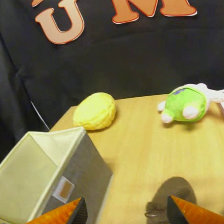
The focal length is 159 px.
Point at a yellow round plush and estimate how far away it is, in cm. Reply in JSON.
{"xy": [95, 110], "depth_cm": 51.4}
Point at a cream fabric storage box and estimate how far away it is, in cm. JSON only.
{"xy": [39, 172], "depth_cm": 36.9}
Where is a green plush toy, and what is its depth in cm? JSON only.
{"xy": [187, 104], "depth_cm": 38.2}
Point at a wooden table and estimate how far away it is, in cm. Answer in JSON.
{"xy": [189, 156], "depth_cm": 36.6}
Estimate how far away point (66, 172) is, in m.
0.226
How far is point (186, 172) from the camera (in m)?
0.331
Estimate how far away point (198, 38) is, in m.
0.483
